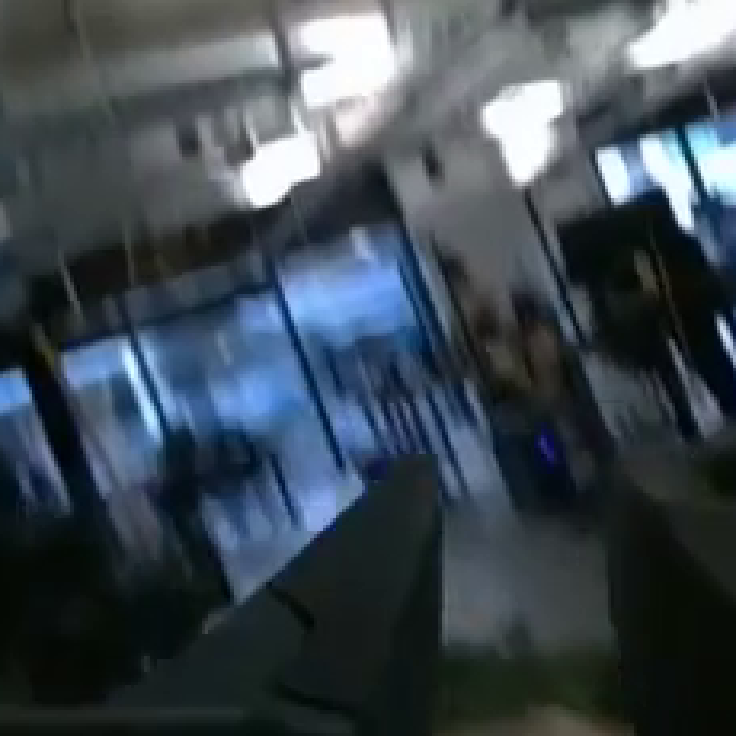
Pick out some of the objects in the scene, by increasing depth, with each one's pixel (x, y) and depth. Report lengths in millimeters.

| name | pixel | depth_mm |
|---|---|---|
| ceiling light | [356, 52] | 4655 |
| window | [654, 161] | 4899 |
| ceiling light | [526, 155] | 5117 |
| ceiling light | [532, 107] | 5130 |
| ceiling light | [283, 164] | 5262 |

